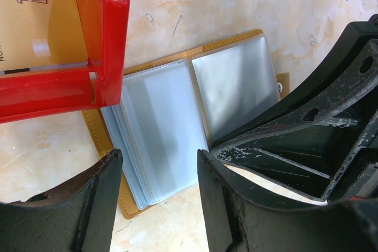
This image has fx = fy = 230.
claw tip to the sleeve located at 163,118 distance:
0.030 m
